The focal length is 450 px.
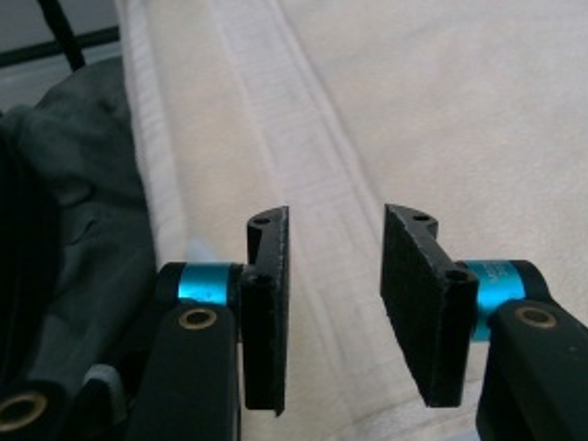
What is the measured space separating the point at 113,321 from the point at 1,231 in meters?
0.084

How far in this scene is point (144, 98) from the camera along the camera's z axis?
0.252 m

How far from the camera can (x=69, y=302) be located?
0.273 metres

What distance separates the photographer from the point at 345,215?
203mm

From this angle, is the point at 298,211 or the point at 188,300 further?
the point at 298,211

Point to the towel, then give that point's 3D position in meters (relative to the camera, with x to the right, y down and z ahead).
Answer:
[524, 136], at (0.110, -0.040, 0.217)

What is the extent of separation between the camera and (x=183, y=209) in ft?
0.687

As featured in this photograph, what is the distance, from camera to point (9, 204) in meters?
0.272

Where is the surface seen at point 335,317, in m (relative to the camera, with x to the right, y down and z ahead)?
(0.016, 0.038, 0.176)

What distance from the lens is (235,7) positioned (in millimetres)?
303

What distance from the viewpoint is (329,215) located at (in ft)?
0.670

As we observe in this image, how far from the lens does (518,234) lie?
0.189 meters

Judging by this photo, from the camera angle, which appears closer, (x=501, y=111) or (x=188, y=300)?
(x=188, y=300)

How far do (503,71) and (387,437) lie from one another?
19.6 centimetres

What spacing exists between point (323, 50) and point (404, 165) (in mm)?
98

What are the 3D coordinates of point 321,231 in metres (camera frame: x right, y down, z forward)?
(0.012, 0.005, 0.200)

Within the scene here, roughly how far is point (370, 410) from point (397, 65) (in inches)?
7.31

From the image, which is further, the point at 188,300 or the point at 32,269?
the point at 32,269
